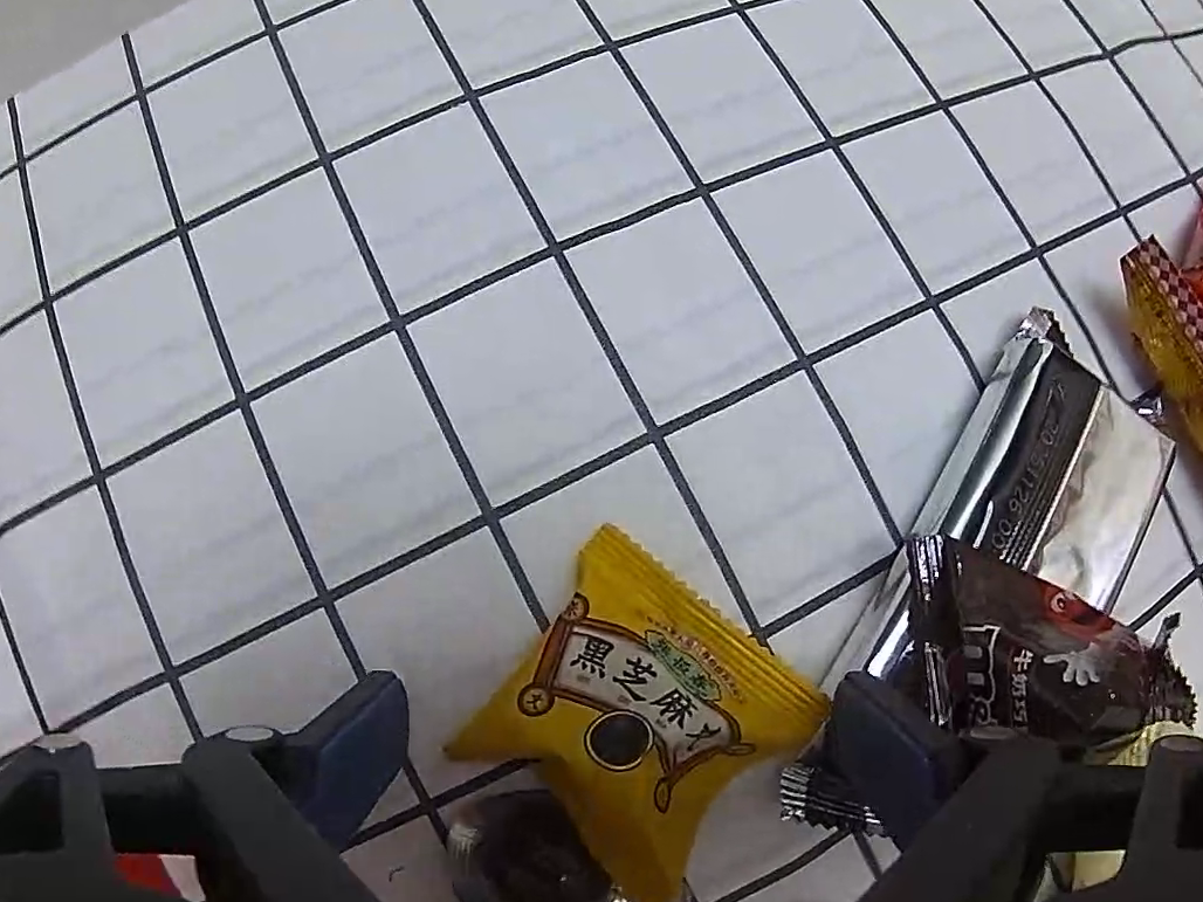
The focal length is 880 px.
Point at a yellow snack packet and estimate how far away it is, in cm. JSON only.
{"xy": [636, 709], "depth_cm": 15.2}
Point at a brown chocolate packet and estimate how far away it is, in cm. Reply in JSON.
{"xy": [1038, 658], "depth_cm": 14.2}
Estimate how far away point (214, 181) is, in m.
0.186
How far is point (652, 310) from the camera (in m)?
0.189
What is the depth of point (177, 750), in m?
0.161
